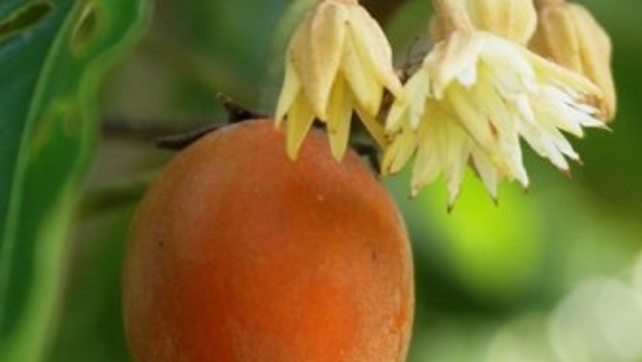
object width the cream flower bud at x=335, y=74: 0.8 cm
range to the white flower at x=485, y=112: 21.4 cm
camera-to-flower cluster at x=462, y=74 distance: 21.0 cm
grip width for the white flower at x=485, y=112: 1.5 cm
